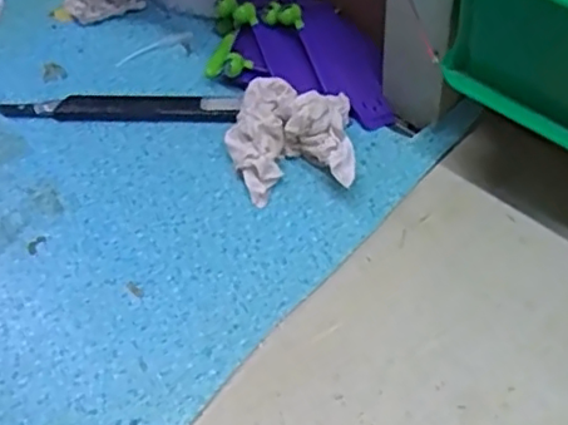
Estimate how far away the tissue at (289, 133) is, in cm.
41.0
